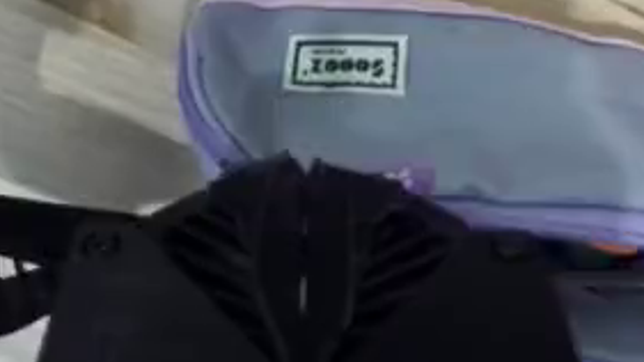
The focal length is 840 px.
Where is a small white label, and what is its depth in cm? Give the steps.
Pixel: (338, 63)
Endpoints: (285, 65), (406, 65)
Apparent size = 406 - 285 = 121 px
Actual size: about 4.0 cm
Distance from the camera = focal length * actual size / apparent size = 840 * 4.0 / 121 = 27.8 cm
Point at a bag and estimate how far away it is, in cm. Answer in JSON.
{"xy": [617, 145], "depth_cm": 23.9}
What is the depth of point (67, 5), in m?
0.333
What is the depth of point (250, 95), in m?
0.272
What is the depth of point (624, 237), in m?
0.226
